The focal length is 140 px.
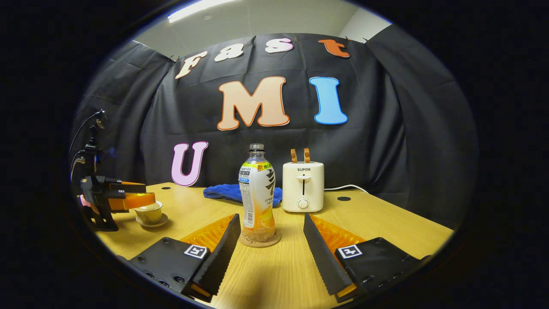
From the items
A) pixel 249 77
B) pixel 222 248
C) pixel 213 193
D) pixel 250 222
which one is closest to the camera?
pixel 222 248

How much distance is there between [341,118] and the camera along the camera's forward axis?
59.3cm

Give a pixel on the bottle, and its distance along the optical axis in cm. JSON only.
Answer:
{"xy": [256, 192], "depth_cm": 21.2}

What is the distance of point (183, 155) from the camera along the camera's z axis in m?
0.76

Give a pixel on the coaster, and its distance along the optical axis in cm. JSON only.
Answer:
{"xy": [259, 239], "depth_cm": 22.4}

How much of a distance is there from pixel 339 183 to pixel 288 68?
77.4 centimetres

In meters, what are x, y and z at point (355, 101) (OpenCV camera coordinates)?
(0.417, -0.330, 0.566)

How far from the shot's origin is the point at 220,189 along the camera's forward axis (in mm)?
505

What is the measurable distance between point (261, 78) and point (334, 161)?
0.66 m

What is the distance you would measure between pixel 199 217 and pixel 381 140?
82.9 centimetres

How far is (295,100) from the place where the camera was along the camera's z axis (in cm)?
64.2

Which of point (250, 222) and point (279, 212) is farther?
point (279, 212)

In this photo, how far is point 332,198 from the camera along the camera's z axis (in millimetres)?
520

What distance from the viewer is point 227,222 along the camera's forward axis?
11.8 centimetres

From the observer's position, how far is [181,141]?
0.77m

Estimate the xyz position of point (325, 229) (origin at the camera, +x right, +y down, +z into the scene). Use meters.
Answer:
(0.049, 0.078, 0.109)

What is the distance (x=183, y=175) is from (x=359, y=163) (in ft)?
3.29

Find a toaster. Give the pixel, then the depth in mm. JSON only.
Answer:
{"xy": [303, 186], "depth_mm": 381}

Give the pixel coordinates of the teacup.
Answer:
[149,211]

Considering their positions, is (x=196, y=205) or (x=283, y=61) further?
(x=283, y=61)

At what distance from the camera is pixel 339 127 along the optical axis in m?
0.60
